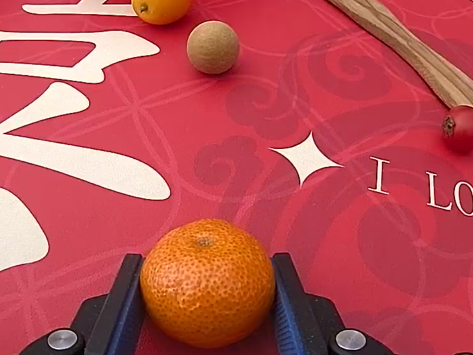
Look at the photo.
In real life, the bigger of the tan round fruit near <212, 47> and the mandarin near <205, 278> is the mandarin.
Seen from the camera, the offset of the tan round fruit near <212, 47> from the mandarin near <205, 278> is 0 cm to the right, 8 cm up and 8 cm forward.
